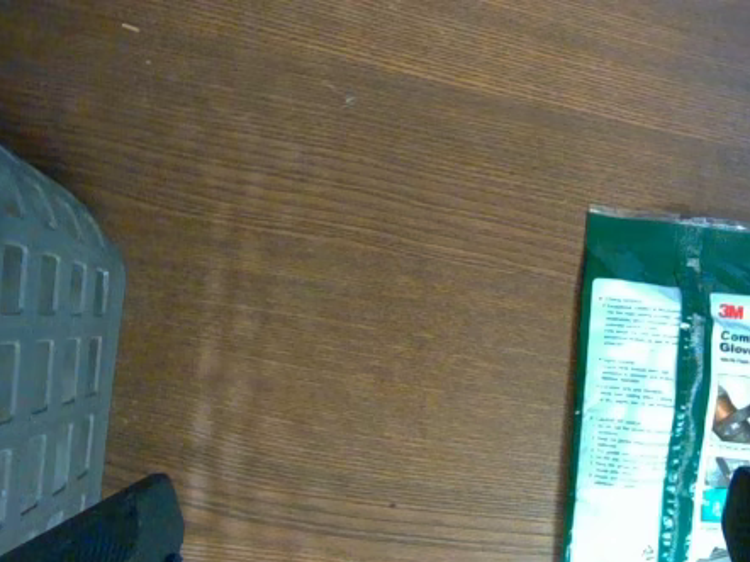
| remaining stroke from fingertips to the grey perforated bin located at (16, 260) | 115 mm |
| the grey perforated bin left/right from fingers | left 161 mm |
